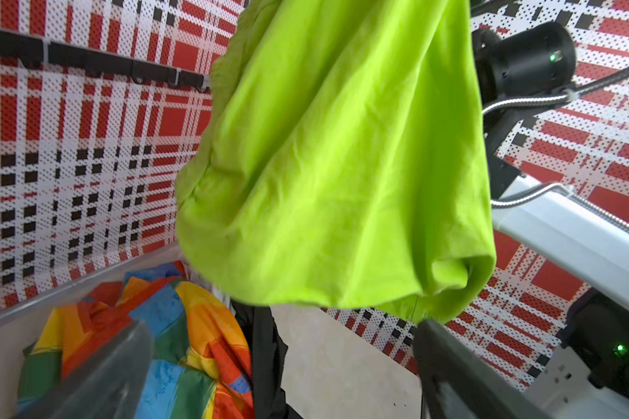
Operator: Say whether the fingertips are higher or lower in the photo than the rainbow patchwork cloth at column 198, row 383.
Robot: Higher
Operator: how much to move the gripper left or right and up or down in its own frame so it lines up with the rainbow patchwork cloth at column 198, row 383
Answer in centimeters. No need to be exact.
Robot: Left by 11 centimeters and down by 33 centimeters
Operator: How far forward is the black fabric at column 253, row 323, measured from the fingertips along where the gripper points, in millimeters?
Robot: 227 millimeters
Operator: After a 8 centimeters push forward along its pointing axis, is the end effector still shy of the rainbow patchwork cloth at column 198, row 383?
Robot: Yes
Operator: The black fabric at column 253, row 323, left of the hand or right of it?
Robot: Left
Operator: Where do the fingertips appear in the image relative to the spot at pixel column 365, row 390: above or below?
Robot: Above
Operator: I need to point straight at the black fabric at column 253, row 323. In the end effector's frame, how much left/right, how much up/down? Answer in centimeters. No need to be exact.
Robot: Left by 4 centimeters and down by 29 centimeters
